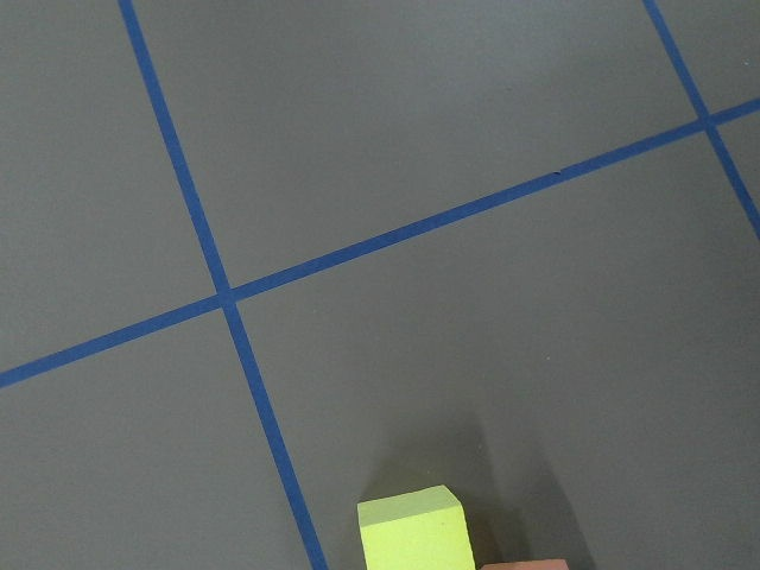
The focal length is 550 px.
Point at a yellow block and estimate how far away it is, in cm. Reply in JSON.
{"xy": [412, 531], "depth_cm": 29.3}
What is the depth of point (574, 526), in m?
0.367
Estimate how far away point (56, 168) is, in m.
0.361
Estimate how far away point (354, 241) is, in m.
0.374
